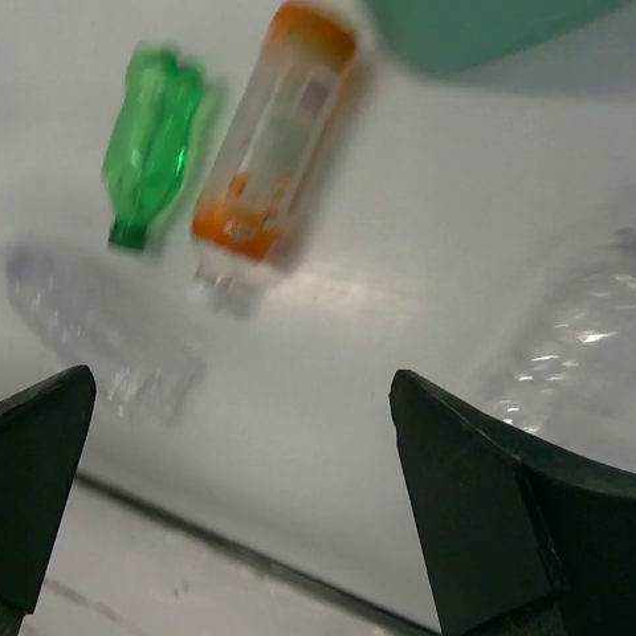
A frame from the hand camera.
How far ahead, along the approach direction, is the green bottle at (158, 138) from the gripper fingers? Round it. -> 28 centimeters
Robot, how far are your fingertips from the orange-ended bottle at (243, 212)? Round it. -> 22 centimeters
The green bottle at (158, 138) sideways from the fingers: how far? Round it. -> Left by 8 centimeters
